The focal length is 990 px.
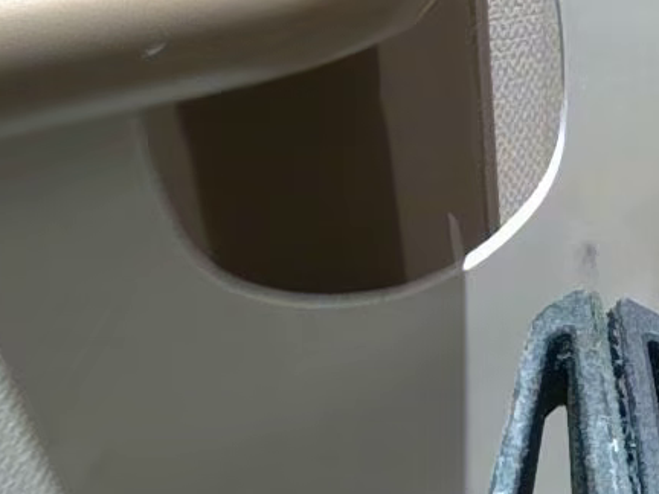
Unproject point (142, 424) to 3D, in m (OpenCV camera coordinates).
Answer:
(-0.021, 0.021, 0.118)

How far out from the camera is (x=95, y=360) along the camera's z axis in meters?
0.116

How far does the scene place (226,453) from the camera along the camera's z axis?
12.1 centimetres

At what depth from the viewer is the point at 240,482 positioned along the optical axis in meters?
0.122

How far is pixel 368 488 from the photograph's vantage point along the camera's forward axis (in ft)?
0.415

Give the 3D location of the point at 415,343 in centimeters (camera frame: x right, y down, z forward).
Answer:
(1.0, 1.2, 11.9)

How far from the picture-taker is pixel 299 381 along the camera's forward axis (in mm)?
119

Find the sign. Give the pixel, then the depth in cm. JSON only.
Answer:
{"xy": [270, 444], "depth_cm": 12.1}

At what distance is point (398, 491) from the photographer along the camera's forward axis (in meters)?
0.128

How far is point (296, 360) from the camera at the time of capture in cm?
11.8

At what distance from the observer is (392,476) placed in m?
0.126
